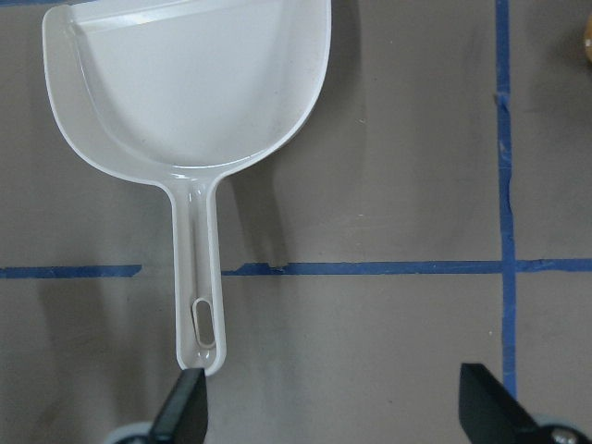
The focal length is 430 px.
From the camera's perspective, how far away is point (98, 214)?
0.37 m

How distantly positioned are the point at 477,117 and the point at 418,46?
0.07 metres

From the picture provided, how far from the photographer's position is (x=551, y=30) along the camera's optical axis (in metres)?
0.33

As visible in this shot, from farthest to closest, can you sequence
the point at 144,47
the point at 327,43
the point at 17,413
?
the point at 17,413
the point at 144,47
the point at 327,43

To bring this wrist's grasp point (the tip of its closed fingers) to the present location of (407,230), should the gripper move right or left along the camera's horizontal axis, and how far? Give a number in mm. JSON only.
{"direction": "right", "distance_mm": 76}

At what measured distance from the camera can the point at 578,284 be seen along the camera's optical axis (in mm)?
332

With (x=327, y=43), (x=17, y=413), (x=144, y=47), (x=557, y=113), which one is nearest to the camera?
(x=327, y=43)

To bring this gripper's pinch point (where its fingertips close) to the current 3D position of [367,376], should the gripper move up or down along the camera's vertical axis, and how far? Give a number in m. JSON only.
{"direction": "down", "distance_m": 0.069}

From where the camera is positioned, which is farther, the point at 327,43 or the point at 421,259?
the point at 421,259

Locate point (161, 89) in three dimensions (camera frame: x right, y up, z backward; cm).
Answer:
(-11.5, 11.1, -36.1)

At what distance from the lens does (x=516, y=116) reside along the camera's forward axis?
33.2 cm

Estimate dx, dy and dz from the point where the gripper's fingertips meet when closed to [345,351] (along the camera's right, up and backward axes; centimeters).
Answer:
(2.7, -4.9, -19.4)

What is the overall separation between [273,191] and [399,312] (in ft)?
0.47

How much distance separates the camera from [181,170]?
35.2 cm

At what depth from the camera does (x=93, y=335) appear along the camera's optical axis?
379mm

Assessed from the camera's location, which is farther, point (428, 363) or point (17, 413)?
point (17, 413)

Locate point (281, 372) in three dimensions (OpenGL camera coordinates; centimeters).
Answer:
(-1.4, -12.6, -36.1)

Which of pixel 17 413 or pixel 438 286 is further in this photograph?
pixel 17 413

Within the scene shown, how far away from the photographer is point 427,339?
13.64 inches

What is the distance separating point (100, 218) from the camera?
0.37 metres

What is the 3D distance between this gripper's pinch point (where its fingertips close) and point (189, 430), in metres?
0.06

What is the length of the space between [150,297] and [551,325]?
328 mm

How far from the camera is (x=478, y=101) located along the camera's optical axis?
33.4cm

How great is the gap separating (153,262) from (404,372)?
229 mm

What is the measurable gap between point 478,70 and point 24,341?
451 mm

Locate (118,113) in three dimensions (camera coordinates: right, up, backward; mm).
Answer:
(-152, 92, -366)

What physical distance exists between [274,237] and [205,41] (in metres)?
0.17
